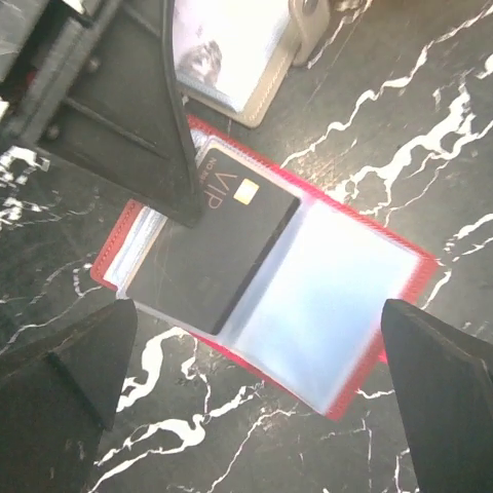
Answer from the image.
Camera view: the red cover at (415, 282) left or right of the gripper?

Right

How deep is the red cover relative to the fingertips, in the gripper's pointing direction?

About 2.3 inches

